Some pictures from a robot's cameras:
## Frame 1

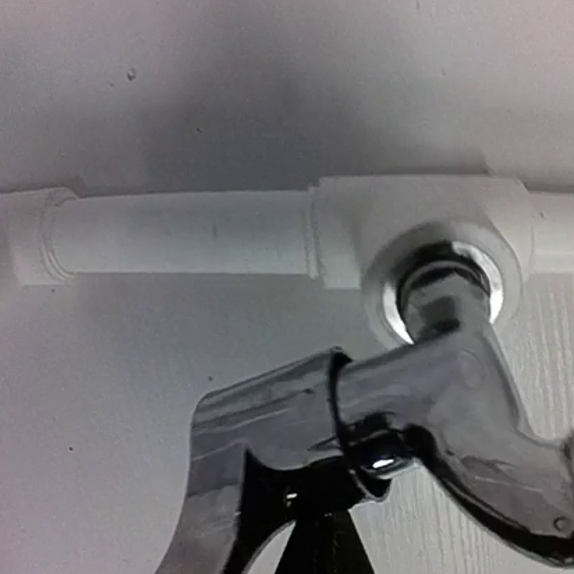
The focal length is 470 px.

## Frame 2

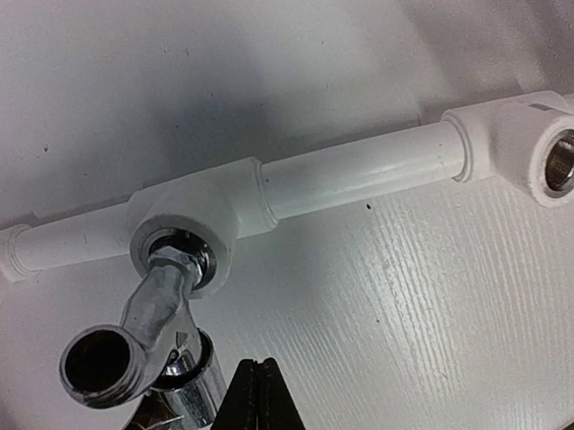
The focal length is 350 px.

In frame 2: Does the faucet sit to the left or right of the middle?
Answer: left
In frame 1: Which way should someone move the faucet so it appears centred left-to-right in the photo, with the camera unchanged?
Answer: left
